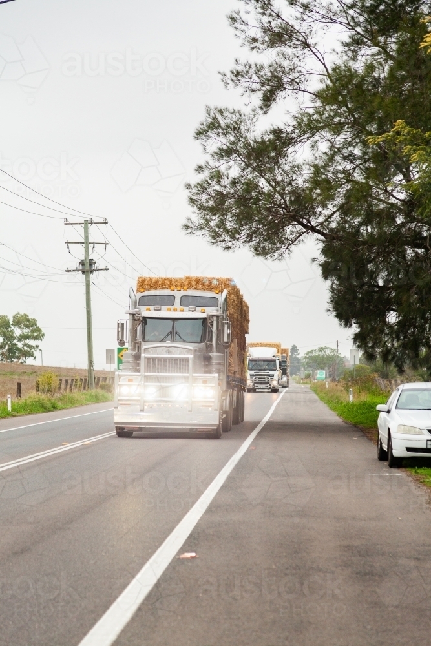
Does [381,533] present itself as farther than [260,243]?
No

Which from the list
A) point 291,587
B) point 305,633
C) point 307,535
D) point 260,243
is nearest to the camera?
point 305,633

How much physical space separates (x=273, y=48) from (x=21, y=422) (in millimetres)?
13941

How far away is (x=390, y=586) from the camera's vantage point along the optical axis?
6.09 meters

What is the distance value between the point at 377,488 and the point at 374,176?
860 centimetres

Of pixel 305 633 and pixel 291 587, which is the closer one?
pixel 305 633

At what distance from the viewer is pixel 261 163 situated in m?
21.2

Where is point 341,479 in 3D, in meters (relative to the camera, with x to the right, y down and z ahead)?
(1.88, 2.33, 12.22)

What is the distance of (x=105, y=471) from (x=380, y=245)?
366 inches

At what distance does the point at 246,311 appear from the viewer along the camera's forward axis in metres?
28.2

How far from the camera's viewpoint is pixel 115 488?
11.0m

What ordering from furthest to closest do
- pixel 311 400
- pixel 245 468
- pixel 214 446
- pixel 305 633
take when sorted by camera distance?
1. pixel 311 400
2. pixel 214 446
3. pixel 245 468
4. pixel 305 633

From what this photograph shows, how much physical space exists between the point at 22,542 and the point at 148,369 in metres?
12.7

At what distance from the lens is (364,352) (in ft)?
76.4

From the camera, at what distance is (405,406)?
14.6 metres

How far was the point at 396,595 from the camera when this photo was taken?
19.2 ft

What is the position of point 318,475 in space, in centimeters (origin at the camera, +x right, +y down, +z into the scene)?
(159, 236, 1272)

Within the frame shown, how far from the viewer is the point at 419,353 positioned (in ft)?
72.9

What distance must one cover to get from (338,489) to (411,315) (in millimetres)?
9115

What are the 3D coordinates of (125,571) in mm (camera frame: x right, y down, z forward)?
(-700, 1937, 6402)

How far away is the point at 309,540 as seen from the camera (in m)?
7.75

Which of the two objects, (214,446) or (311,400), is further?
(311,400)

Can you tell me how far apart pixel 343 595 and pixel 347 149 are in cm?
1553
